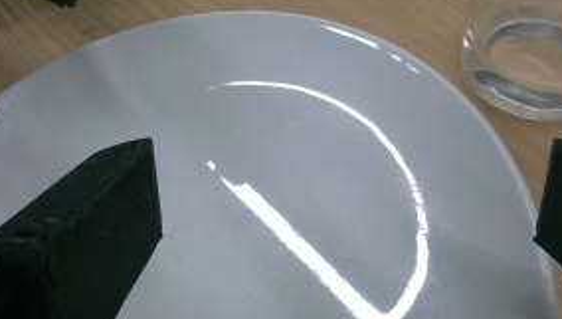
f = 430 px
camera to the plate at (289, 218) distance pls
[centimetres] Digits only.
14.4
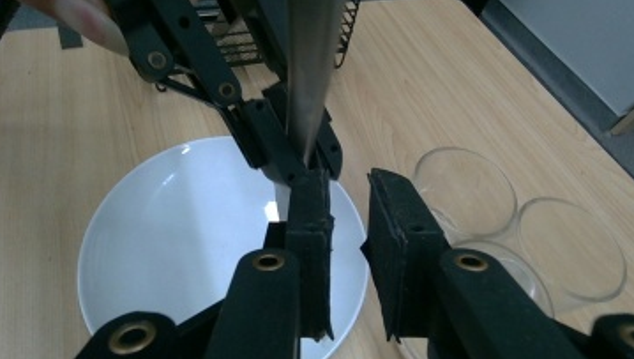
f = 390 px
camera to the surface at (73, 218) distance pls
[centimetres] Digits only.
29.5
